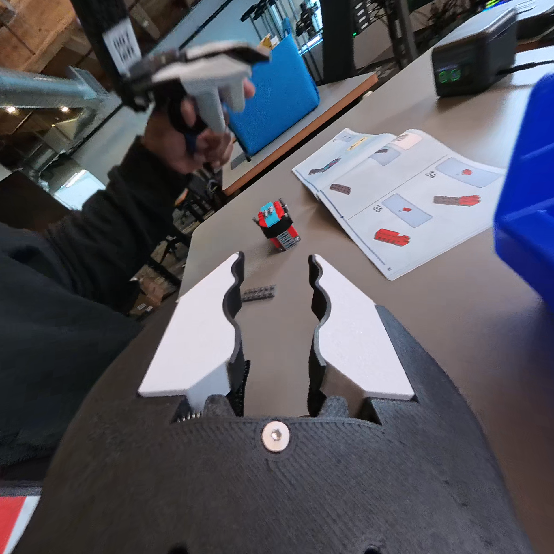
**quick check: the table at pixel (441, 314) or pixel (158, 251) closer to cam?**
the table at pixel (441, 314)

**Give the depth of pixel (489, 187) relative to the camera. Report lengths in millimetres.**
~188 millimeters

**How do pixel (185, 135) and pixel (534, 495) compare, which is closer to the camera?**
pixel (534, 495)

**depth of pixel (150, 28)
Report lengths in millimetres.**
~4703 millimeters

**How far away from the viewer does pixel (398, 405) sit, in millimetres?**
~61 millimeters

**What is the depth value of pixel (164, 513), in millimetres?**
~40 millimeters

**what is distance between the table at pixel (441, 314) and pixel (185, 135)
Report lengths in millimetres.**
~328 millimeters

